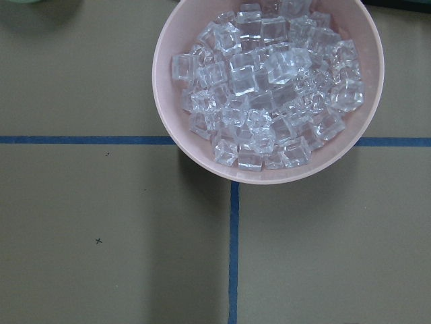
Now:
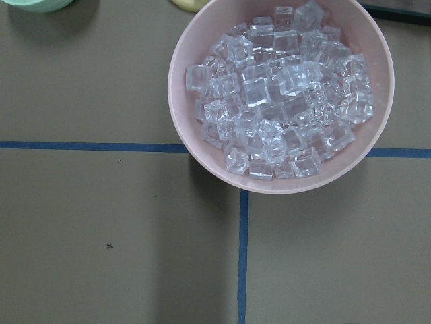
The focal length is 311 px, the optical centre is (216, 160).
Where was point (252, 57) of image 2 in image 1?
[239, 45]
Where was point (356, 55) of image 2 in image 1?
[346, 41]
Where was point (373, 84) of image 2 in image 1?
[363, 71]
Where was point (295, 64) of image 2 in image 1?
[284, 51]
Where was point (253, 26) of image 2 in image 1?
[240, 13]
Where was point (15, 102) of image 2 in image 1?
[0, 96]
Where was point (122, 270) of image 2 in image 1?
[112, 265]
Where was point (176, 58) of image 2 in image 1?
[160, 46]
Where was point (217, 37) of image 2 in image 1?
[204, 25]
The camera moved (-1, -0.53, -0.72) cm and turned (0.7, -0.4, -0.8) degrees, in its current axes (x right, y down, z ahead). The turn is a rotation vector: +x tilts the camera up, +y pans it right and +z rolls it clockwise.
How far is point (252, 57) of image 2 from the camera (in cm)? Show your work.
In image 1: (239, 45)
Lens distortion: small
With the camera's turn undone = (239, 45) rotated by (-0.7, 0.4, 0.8) degrees = (243, 50)
Shift in x = 243 - 252 = -9 px, too small to triangulate
Depth by eye ~ 32.6 cm
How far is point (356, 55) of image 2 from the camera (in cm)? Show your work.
In image 1: (346, 41)
Lens distortion: small
With the camera's turn undone = (346, 41) rotated by (-0.7, 0.4, 0.8) degrees = (350, 47)
Shift in y = 47 - 55 = -8 px, too small to triangulate
Depth by eye ~ 30.9 cm
